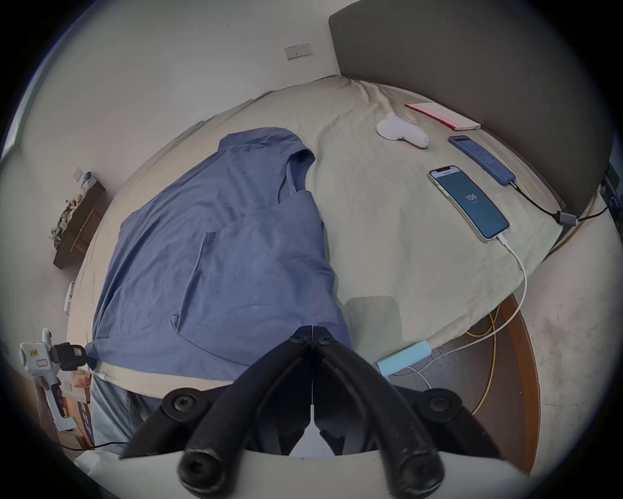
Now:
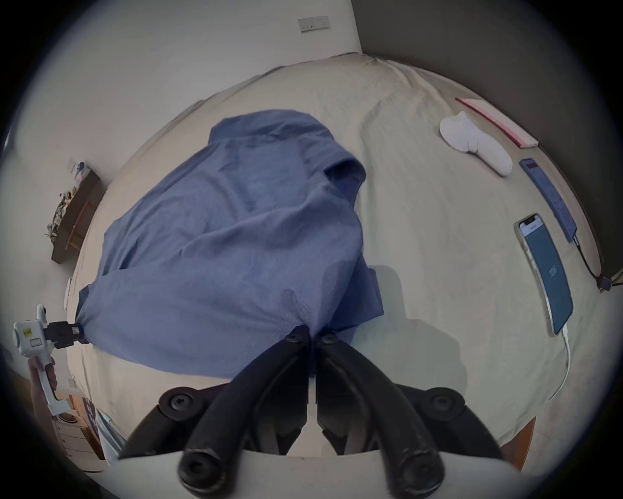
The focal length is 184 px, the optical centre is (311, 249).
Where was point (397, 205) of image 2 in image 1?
[333, 172]
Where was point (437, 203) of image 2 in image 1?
[361, 168]
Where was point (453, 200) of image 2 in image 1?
[372, 166]
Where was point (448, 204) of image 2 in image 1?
[368, 168]
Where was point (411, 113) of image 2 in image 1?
[360, 121]
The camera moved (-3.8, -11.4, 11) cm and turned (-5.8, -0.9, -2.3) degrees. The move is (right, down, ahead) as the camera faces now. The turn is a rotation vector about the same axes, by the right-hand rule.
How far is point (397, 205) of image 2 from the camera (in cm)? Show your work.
Same point in image 1: (333, 172)
Lens distortion: too large to triangulate
Estimated depth ≈ 16.9 cm
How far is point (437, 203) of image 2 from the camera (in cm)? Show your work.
Same point in image 1: (361, 168)
Lens distortion: too large to triangulate
Estimated depth ≈ 16.1 cm
